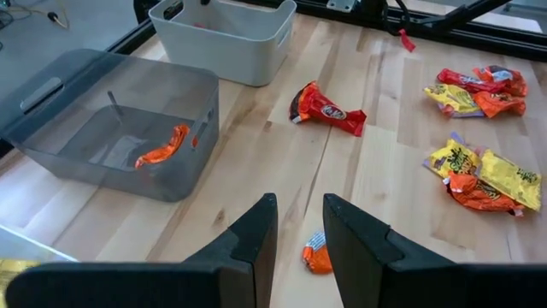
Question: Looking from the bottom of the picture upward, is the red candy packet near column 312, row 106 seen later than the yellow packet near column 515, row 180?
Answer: yes

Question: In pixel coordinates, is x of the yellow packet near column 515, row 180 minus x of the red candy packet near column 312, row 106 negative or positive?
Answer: positive

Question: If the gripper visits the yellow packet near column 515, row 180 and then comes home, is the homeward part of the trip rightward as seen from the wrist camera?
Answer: no

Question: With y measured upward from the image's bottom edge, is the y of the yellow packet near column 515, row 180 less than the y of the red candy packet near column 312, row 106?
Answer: yes

